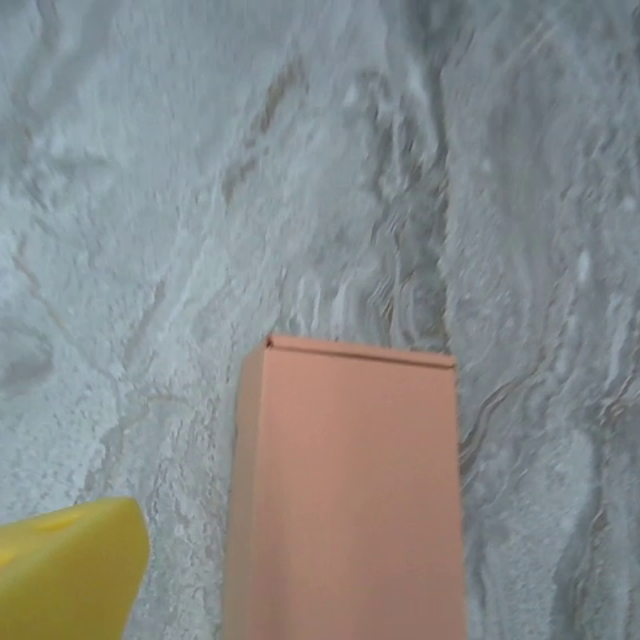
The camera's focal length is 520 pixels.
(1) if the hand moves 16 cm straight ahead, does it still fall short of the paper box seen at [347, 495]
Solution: No
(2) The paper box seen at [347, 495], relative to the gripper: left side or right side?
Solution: Left
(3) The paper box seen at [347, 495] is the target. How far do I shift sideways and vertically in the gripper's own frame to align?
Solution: 2.0 cm left, 8.5 cm down
